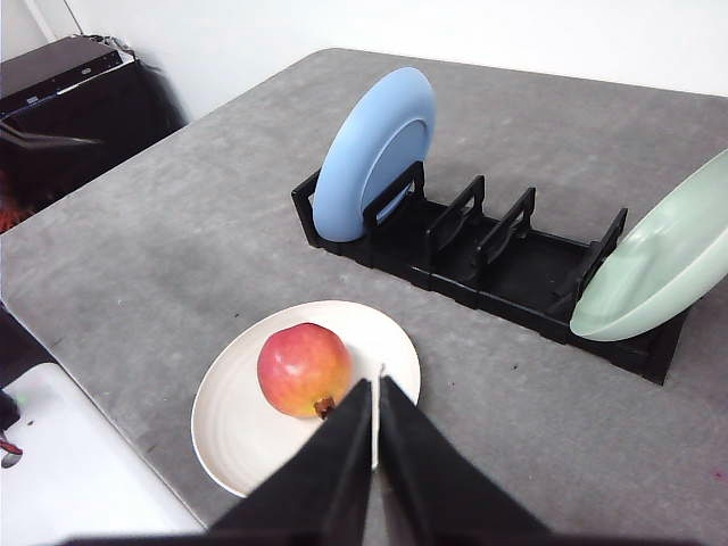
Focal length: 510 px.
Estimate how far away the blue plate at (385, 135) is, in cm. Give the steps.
Actual span ≈ 18.1 cm
Edge pixels: (315, 223), (429, 83)
Span in the image = √((429 - 315)² + (223 - 83)²) = 181 px
Depth = focal length · actual span / span in the image = 510 · 18.1 / 181 = 51.0 cm
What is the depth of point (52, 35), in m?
1.868
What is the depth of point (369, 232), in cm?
54.8
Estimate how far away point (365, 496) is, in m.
0.102
